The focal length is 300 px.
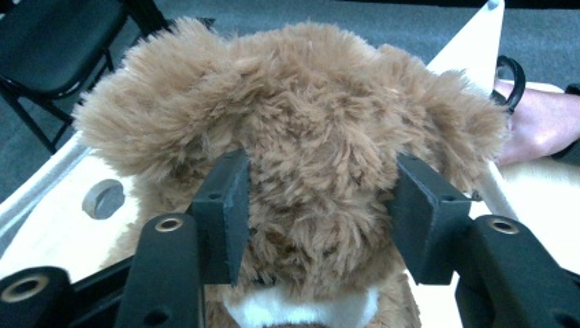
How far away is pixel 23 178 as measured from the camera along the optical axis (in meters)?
1.14

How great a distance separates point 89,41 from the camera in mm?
790

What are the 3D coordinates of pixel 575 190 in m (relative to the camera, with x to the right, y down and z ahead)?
(0.285, 0.026, 0.295)

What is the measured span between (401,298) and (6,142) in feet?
5.44

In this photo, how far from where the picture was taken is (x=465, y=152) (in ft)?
0.34

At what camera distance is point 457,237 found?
0.238 ft

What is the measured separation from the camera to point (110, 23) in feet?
2.74

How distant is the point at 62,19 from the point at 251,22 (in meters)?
0.70

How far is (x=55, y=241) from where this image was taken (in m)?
0.33

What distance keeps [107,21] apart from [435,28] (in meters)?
1.15

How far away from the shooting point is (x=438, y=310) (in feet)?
0.86

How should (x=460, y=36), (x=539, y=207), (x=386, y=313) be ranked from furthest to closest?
(x=539, y=207) → (x=460, y=36) → (x=386, y=313)

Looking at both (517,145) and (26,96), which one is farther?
(26,96)

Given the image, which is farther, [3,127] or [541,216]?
[3,127]

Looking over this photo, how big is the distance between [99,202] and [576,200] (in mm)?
516

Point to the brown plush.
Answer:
[301, 137]

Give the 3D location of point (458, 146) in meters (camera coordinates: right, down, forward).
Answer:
(0.059, -0.006, 0.103)

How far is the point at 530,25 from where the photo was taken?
118.9 centimetres
